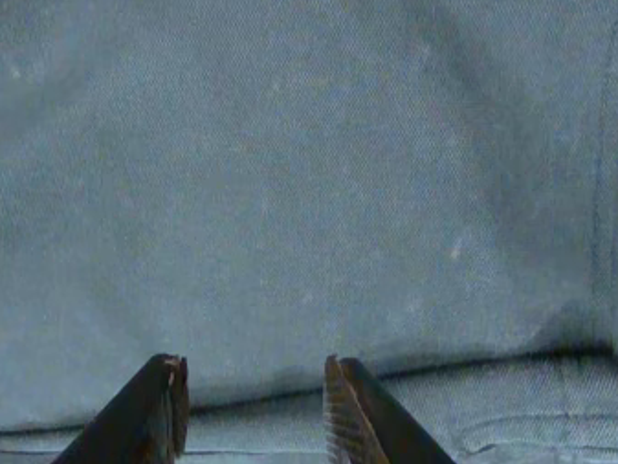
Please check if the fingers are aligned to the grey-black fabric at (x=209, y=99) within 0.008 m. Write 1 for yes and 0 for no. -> 0
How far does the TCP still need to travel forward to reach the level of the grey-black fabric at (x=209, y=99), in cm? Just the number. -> 10.8
